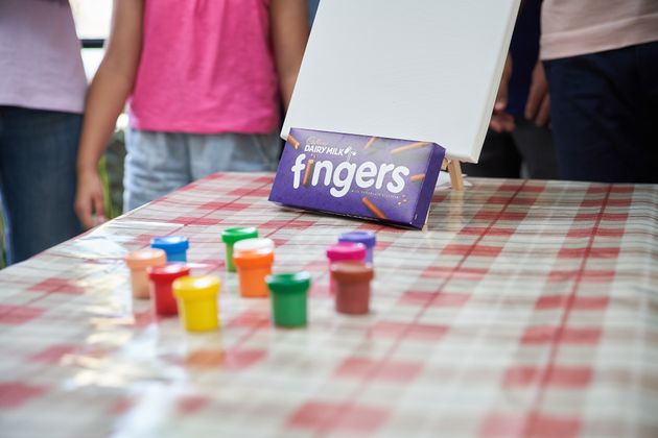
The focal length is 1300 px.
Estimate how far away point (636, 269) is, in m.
1.129
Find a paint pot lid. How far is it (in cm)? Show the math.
Position in the image: (288, 282)
Edges: (265, 282), (309, 281)
Span in the image = sqrt((309 - 265)**2 + (282 - 281)**2) = 44 px
Real span ~ 3.5 cm
Depth = focal length * real span / span in the image = 1300 * 3.5 / 44 = 103.4 cm
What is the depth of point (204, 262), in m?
1.209
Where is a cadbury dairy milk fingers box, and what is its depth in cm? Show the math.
Position in the image: (357, 176)
Edges: (278, 170), (435, 183)
Span in the image = sqrt((435 - 278)**2 + (183 - 170)**2) = 158 px
Real span ~ 16.4 cm
Depth = focal length * real span / span in the image = 1300 * 16.4 / 158 = 134.9 cm
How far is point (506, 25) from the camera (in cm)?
137.9
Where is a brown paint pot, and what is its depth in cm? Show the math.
Position in the image: (352, 287)
Edges: (350, 262), (354, 314)
Span in the image = sqrt((354 - 350)**2 + (314 - 262)**2) = 52 px
Real span ~ 4.2 cm
Depth = focal length * real span / span in the image = 1300 * 4.2 / 52 = 105.0 cm
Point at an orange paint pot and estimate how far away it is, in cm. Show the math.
Position in the image: (254, 267)
Edges: (252, 297), (255, 239)
Span in the image = sqrt((255 - 252)**2 + (297 - 239)**2) = 58 px
Real span ~ 4.9 cm
Depth = focal length * real span / span in the image = 1300 * 4.9 / 58 = 109.8 cm
